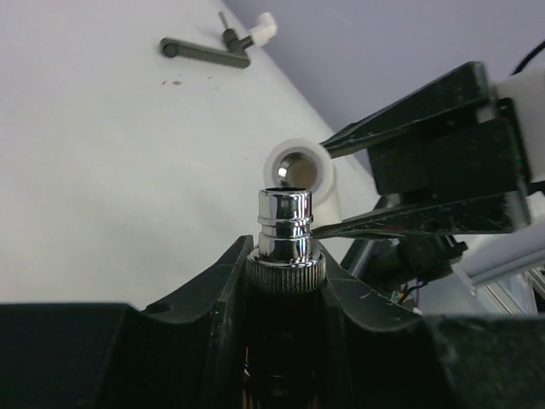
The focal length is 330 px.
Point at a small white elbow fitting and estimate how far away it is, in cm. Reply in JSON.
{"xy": [264, 31], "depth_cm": 66.0}
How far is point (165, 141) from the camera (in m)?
0.450
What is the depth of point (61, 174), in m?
0.338
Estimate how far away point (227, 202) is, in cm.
46.1
